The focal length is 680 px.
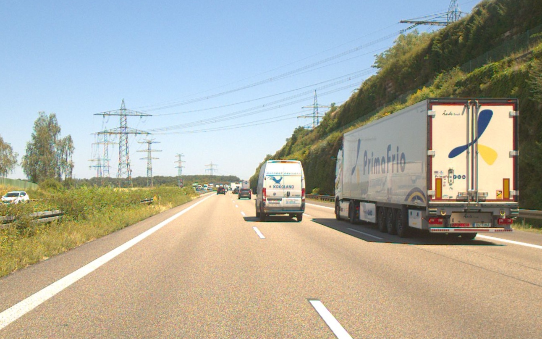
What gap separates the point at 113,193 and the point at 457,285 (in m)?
23.1

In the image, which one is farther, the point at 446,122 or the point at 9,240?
the point at 446,122

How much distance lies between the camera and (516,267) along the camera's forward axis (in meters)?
13.7

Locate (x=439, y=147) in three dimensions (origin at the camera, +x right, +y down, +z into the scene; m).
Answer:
(4.53, -0.56, 18.58)

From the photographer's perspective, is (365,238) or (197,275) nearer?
(197,275)

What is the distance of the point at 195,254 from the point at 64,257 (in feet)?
9.73

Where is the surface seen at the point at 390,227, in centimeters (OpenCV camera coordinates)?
(420, 193, 2418)

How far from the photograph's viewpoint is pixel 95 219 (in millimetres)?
23103

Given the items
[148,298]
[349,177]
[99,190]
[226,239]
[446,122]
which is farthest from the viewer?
[349,177]

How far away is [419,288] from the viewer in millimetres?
10655

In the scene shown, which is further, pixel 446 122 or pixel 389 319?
pixel 446 122

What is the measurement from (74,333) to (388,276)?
6525mm

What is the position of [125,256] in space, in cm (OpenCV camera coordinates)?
(-320, 184, 1473)

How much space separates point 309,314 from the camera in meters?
8.25

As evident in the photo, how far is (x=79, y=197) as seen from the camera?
959 inches

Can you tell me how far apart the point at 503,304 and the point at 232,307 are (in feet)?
12.2

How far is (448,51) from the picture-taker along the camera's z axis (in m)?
68.5

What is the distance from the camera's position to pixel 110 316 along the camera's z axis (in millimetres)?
7907

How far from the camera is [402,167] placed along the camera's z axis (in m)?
22.3

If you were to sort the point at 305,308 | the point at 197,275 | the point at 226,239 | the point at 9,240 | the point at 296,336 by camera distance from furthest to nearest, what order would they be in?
the point at 226,239 → the point at 9,240 → the point at 197,275 → the point at 305,308 → the point at 296,336

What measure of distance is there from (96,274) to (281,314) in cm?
454

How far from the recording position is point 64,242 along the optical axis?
53.2ft

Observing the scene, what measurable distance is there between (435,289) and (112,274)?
541cm
